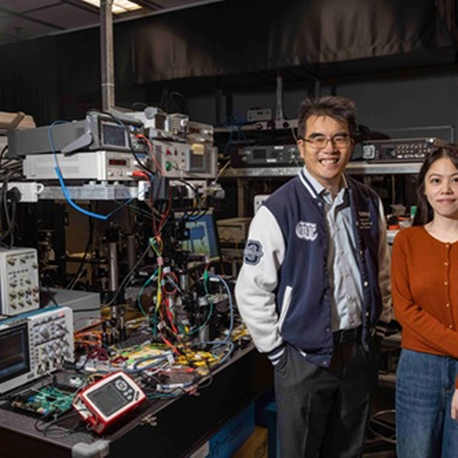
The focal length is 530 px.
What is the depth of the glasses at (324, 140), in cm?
174.5
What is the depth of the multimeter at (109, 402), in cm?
136.2
